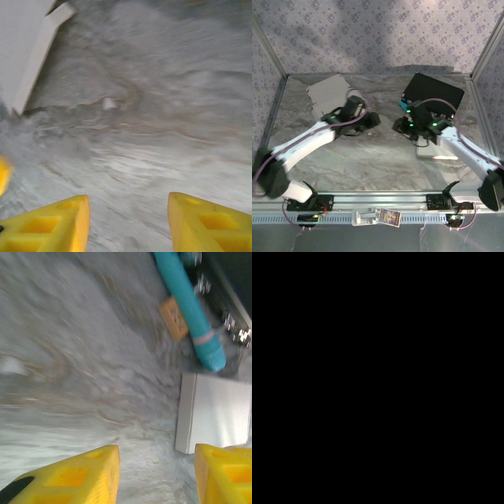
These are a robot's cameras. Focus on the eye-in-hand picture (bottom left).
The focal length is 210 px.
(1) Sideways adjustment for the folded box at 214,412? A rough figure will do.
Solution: right by 10 cm
